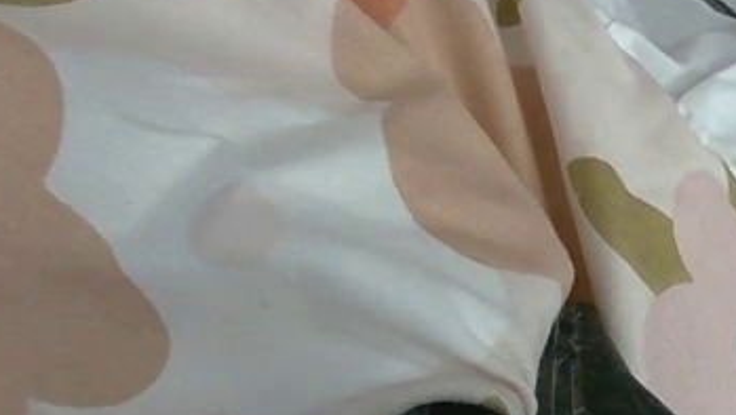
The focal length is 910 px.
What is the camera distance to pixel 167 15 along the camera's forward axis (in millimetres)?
142

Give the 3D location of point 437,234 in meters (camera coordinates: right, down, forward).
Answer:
(0.010, 0.004, 0.124)

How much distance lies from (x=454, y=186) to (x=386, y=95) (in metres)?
0.019

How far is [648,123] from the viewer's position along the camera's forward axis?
0.507 ft

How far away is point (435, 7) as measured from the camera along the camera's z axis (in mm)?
154

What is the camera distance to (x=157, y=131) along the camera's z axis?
5.34 inches

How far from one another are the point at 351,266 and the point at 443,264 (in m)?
0.012

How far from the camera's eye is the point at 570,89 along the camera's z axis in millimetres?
150

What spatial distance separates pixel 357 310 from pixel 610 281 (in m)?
0.045

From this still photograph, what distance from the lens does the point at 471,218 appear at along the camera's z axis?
127 mm

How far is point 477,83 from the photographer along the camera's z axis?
0.497 feet

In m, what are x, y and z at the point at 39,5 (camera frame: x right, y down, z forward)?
(-0.046, -0.029, 0.143)

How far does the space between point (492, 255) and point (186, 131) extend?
0.152 ft

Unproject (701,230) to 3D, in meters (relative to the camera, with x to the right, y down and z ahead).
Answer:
(0.059, 0.004, 0.154)

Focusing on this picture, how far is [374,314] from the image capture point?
0.383ft

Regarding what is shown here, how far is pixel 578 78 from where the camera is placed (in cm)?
15.1
